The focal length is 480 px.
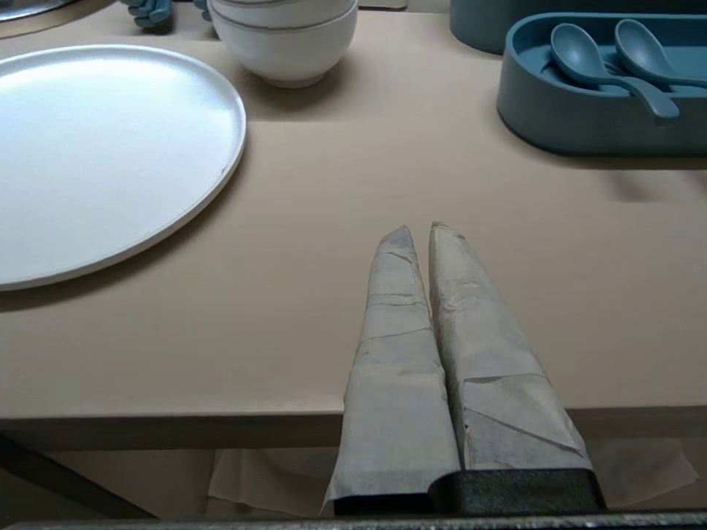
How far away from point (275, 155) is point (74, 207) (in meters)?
0.129

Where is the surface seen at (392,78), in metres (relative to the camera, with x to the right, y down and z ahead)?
(0.034, -0.158, 0.401)

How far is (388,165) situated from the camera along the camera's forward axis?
328 millimetres

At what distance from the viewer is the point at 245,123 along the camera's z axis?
33.7 centimetres

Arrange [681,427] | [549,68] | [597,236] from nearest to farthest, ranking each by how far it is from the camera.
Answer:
[681,427] → [597,236] → [549,68]

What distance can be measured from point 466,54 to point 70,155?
0.329 m

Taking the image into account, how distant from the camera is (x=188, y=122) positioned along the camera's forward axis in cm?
35.7

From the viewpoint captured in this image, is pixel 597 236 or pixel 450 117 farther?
pixel 450 117

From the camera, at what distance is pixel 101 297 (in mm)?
264

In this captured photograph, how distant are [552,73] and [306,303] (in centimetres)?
25.2

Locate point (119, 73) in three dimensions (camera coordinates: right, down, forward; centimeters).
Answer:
(-18.5, -15.3, 39.1)

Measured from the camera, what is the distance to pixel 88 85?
38.1 centimetres

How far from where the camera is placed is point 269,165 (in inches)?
13.14

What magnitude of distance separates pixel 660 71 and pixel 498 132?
0.122 meters

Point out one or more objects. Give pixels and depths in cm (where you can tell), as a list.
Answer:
- blue tray [652,128]
- big white plate [54,158]: 33.0 cm

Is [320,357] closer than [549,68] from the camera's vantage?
Yes

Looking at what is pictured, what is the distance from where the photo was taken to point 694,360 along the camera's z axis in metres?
0.221

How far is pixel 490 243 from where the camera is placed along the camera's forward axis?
0.908 ft
